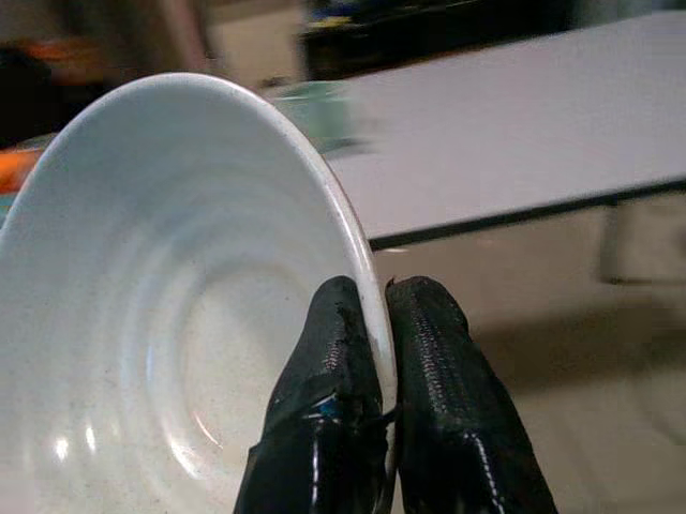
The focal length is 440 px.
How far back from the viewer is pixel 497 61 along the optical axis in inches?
34.56

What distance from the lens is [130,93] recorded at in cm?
11.4

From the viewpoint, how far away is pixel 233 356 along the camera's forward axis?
140 mm

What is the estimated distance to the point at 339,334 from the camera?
0.069 meters

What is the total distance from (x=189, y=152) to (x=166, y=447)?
9.6cm

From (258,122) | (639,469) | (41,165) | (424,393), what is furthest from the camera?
(639,469)

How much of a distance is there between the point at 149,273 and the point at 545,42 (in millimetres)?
1008

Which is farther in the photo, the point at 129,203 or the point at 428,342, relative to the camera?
the point at 129,203

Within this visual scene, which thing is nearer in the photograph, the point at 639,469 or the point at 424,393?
the point at 424,393

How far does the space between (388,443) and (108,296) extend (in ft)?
0.419

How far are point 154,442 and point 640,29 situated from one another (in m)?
1.130

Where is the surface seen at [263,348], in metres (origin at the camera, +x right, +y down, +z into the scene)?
(-0.024, 0.029, 0.132)

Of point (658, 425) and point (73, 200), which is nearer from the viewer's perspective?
point (73, 200)

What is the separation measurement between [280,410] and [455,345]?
28mm

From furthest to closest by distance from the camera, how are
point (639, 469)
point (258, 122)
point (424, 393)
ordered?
point (639, 469), point (258, 122), point (424, 393)

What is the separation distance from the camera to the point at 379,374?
0.226ft

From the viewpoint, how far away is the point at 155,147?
128mm

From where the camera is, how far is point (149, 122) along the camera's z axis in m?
0.120

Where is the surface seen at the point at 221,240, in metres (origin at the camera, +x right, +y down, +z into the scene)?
(-0.039, -0.004, 0.141)

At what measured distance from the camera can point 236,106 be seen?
0.095 metres

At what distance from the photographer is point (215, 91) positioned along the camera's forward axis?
9.6 centimetres

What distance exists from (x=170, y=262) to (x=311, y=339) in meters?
0.097

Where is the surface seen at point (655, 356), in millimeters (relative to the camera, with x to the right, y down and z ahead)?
(702, 232, 969)
